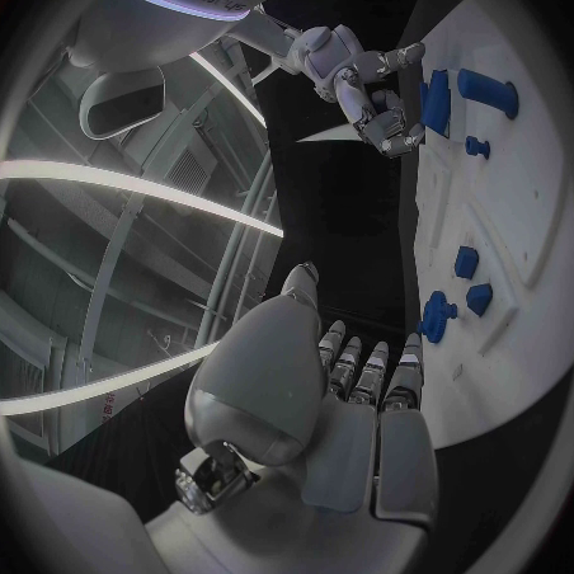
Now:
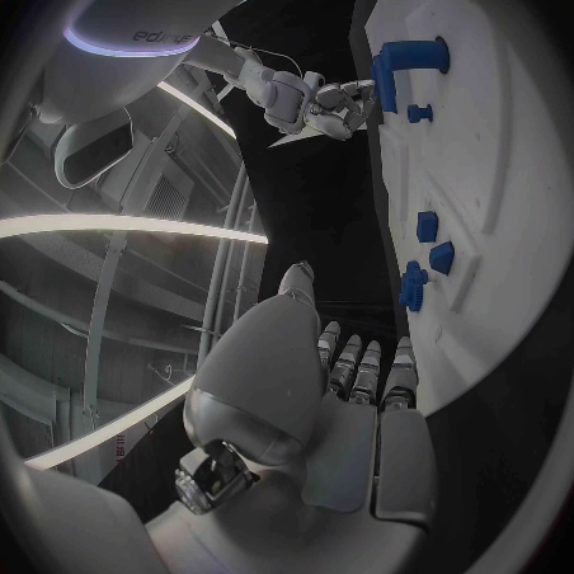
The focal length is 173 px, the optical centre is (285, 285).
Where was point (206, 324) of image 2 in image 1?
[210, 303]
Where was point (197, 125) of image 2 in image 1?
[228, 105]
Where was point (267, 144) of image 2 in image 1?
[296, 138]
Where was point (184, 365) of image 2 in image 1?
[183, 338]
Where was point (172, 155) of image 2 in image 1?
[199, 130]
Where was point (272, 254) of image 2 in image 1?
[285, 249]
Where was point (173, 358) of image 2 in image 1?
[173, 330]
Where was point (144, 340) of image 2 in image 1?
[147, 306]
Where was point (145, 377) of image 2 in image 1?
[143, 342]
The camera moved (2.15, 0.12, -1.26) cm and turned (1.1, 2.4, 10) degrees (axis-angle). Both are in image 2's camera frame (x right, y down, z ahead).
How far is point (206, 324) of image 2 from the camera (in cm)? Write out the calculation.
Match in image 1: (210, 303)
Lens distortion: too large to triangulate
Depth ~ 221.1 cm
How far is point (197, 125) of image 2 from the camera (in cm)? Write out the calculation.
Match in image 1: (228, 105)
Lens distortion: too large to triangulate
Depth ~ 202.3 cm
